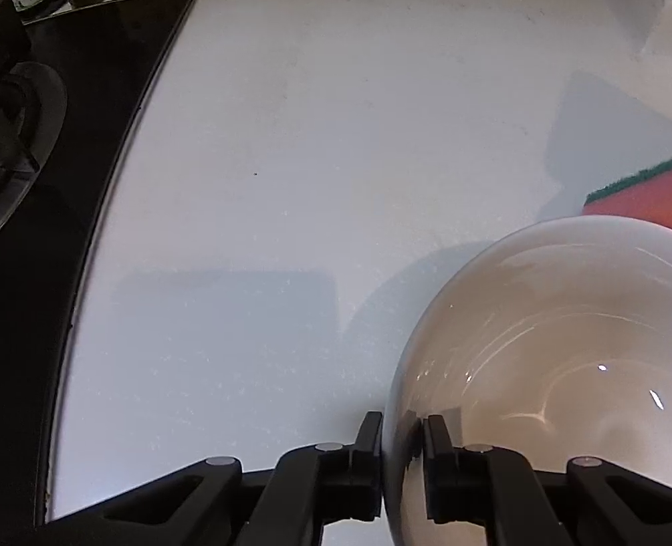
### How much farther from the camera is the white counter @ (x=338, y=140) than the white bowl @ (x=606, y=395)?
Around 91 mm

### Out of point (x=630, y=71) and point (x=368, y=303), which is closer in?
Point (x=368, y=303)

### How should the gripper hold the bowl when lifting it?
Pinch the rim firmly but gently and lift slowly, since the bowl is smooth and could slip or tip.

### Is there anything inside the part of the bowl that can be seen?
No, the visible part of the bowl looks empty.

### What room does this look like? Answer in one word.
Kitchen

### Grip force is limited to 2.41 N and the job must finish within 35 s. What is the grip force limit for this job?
The grip force limit is 2.41 N.

